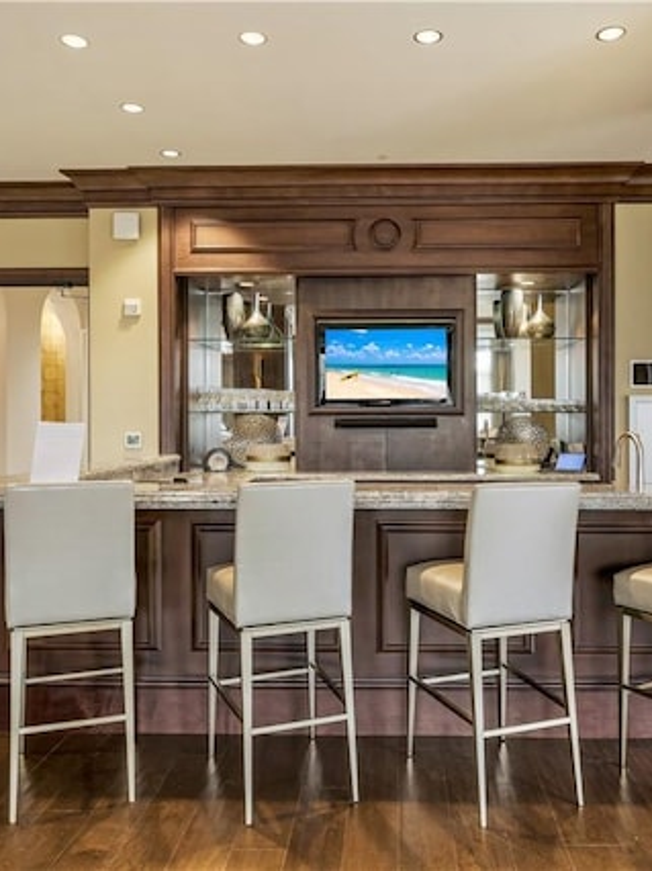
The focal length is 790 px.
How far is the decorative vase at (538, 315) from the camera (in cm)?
551.6
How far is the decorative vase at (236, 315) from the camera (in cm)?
553.9
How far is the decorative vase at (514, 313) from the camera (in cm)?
548.4
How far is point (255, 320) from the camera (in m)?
5.539
